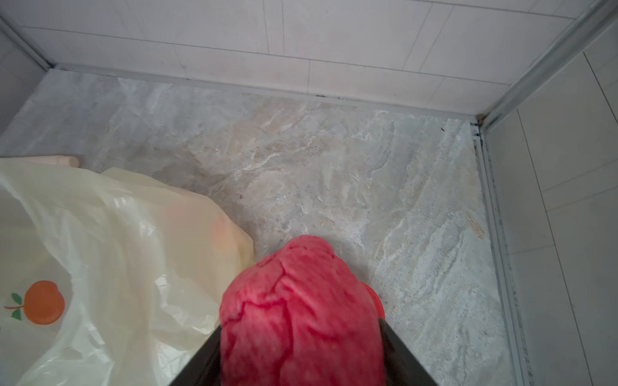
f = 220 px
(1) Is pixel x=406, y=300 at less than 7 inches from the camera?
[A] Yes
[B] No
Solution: B
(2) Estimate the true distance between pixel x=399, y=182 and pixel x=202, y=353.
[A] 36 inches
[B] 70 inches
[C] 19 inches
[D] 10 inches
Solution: C
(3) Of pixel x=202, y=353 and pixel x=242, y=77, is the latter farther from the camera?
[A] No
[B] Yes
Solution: B
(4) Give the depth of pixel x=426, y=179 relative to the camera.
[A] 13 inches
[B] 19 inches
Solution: B
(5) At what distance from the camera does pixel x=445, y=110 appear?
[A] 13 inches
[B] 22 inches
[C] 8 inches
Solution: B
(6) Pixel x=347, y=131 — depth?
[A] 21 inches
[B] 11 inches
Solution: A
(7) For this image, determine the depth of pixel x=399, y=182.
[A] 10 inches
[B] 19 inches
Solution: B
